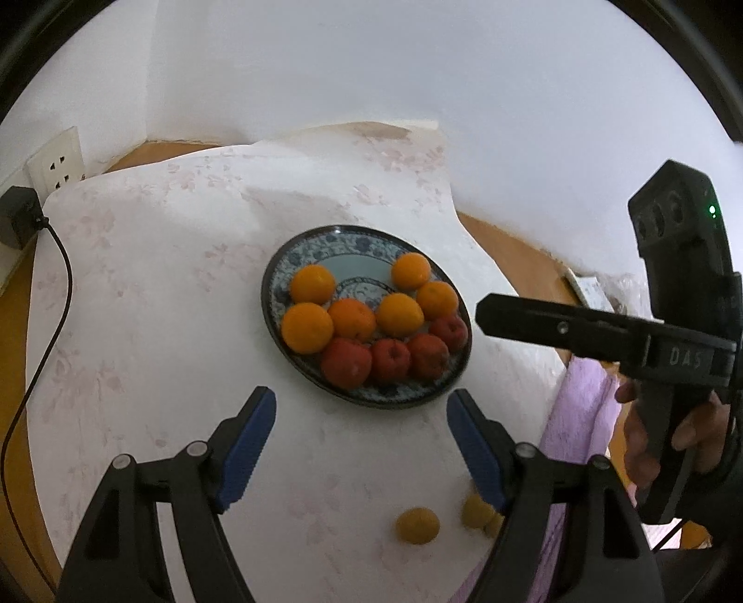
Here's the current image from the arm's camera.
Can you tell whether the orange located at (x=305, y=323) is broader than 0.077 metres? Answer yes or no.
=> No
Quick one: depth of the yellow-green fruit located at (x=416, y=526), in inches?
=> 5.2 inches
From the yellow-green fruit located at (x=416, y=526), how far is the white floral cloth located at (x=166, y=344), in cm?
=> 20.1 centimetres
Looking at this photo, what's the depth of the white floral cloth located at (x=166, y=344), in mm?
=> 166 millimetres
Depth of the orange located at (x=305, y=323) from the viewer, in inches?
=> 6.6 inches
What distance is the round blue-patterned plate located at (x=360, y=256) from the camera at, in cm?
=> 26.7 centimetres
